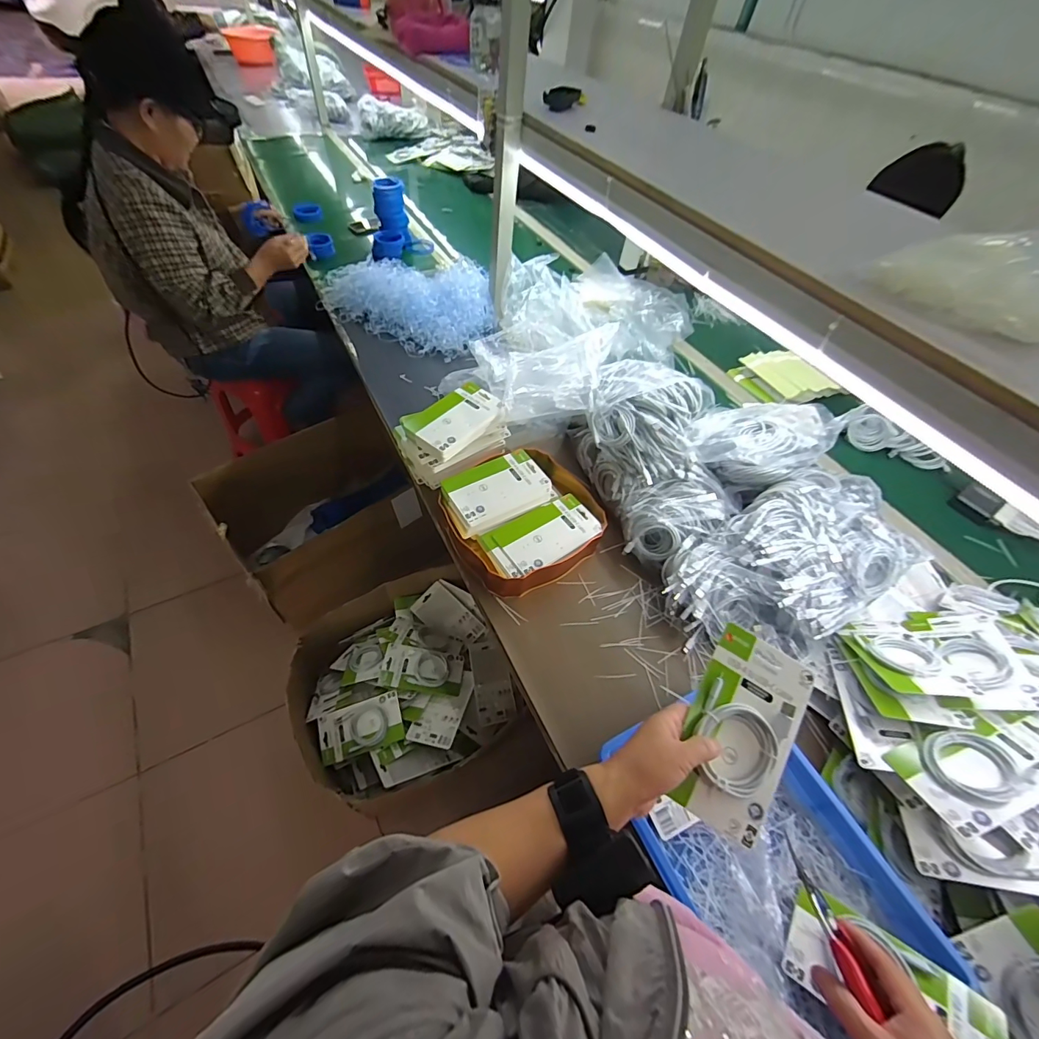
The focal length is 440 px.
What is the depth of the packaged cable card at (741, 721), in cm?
42.3
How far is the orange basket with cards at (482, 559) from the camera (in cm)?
80.5
